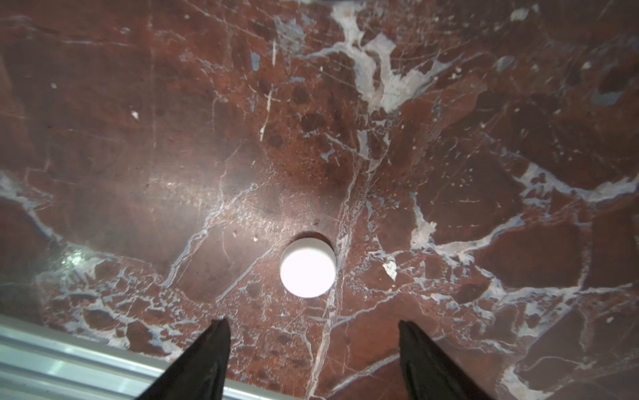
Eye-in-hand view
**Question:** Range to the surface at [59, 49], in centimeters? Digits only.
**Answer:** 12.3

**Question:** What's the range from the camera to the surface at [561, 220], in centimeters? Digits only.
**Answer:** 16.1

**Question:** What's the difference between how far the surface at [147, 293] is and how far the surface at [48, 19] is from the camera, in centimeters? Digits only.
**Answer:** 5.4

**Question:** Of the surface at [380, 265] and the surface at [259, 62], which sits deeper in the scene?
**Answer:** surface at [380, 265]

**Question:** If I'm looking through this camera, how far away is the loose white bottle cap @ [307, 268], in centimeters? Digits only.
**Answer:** 15.4

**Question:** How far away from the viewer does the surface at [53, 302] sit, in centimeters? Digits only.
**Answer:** 17.4

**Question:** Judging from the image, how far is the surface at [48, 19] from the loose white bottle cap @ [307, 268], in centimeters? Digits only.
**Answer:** 19.4

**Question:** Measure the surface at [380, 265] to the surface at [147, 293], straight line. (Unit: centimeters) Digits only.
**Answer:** 18.0

